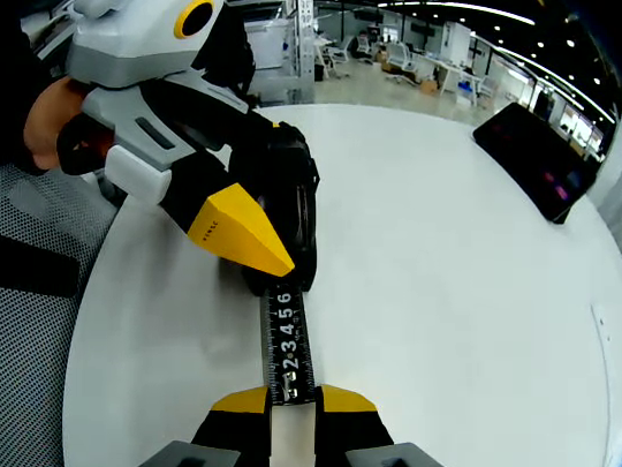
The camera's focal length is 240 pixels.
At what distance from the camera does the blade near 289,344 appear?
11.2 cm.
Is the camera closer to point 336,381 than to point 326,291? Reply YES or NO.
YES.
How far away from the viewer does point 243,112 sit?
16.2 cm.
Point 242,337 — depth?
13.9 cm.
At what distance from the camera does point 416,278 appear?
16.9 cm.
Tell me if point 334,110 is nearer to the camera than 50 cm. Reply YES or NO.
YES.
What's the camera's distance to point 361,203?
22.2 cm.
